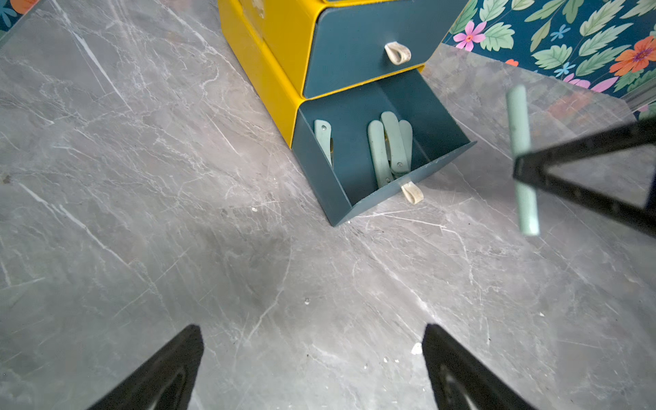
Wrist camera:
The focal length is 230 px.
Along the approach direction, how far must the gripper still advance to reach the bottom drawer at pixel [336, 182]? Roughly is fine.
14 centimetres
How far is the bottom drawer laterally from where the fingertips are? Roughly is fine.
2 centimetres right
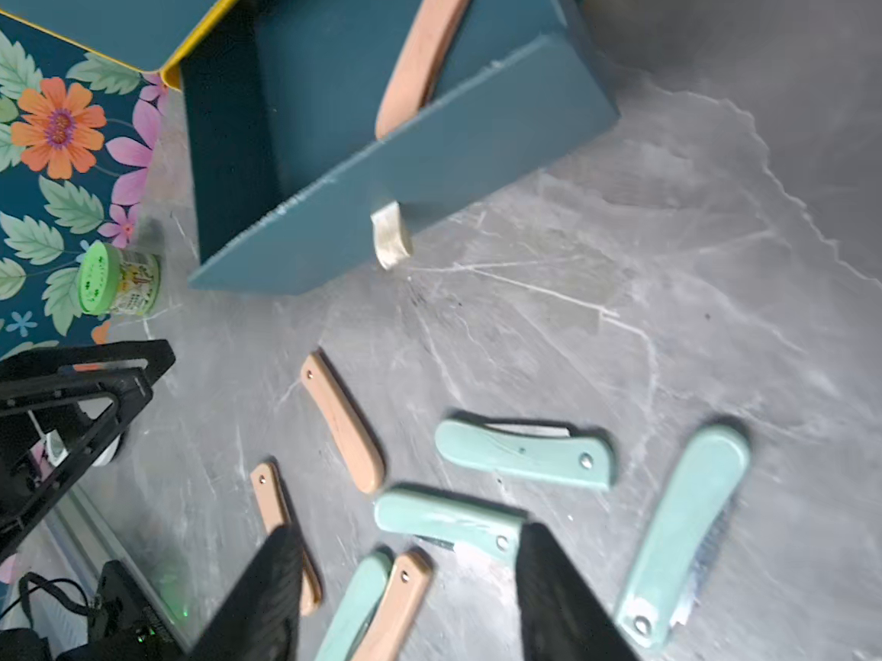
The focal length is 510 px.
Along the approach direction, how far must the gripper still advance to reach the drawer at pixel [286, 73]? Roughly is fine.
26 centimetres
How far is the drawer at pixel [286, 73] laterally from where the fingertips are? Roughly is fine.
7 centimetres left
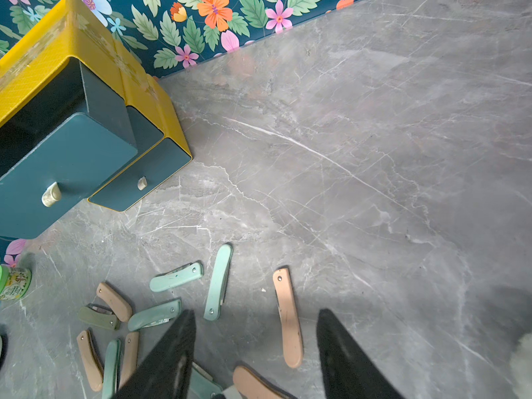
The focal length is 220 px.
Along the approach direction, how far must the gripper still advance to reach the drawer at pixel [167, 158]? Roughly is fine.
32 centimetres
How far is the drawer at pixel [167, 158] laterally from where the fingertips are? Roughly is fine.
15 centimetres left
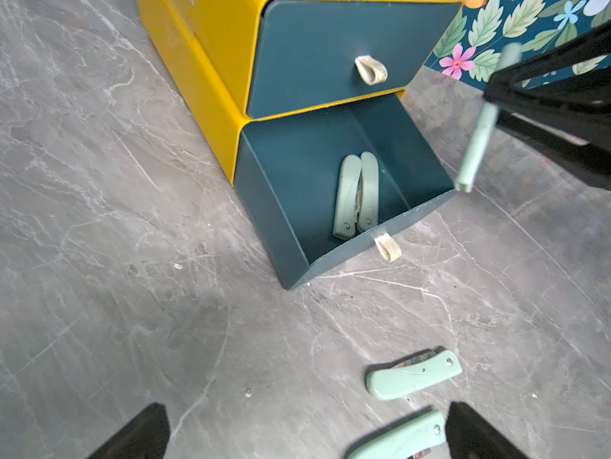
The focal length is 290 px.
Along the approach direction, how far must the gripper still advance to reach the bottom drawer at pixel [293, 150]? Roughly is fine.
26 centimetres
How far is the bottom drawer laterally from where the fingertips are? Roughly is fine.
2 centimetres left
